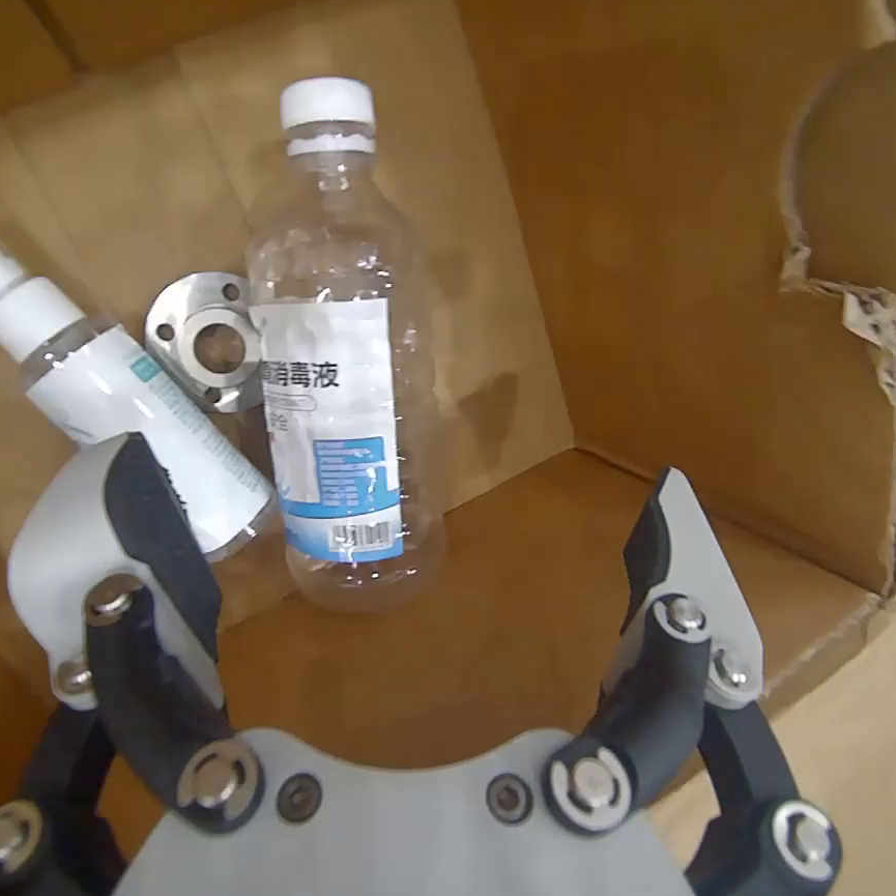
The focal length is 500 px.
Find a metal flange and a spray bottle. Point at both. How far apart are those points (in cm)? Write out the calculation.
Metal flange: at (207, 339), depth: about 20.0 cm
Spray bottle: at (108, 382), depth: about 16.9 cm
Difference in the image plane: about 3.1 cm
Depth difference = 20.0 - 16.9 = 3.1 cm
Distance = sqrt(difference in the image plane^2 + depth difference^2) = sqrt(3.1^2 + 3.1^2) = 4.4 cm
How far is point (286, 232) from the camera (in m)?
0.167
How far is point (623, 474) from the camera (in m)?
0.239
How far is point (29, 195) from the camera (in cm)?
17.2
